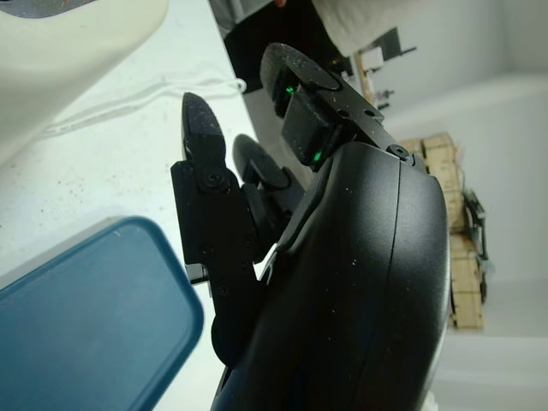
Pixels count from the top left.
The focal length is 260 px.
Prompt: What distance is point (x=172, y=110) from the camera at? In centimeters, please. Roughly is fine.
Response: 34cm

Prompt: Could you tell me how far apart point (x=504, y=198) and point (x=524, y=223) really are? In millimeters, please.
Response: 274mm

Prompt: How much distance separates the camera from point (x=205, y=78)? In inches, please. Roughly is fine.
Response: 16in

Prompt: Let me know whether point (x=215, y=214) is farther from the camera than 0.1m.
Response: No

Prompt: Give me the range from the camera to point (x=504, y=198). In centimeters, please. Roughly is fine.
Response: 214cm

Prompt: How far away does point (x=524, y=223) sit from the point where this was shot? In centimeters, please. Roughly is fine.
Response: 213cm

